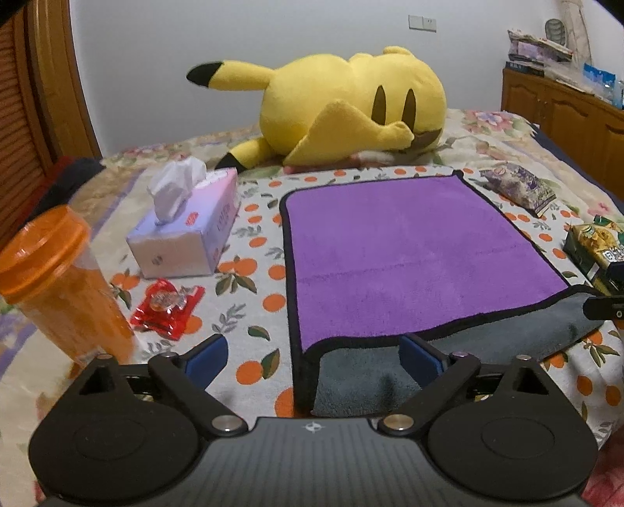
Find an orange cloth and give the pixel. I can't tell, because I don't see any orange cloth.
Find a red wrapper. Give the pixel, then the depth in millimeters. (168, 307), 234 mm
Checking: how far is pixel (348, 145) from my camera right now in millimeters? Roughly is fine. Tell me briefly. About 454 mm from the camera.
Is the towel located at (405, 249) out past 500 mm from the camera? No
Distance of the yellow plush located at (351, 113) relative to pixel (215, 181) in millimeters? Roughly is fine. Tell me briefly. Around 235 mm.
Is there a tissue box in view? Yes
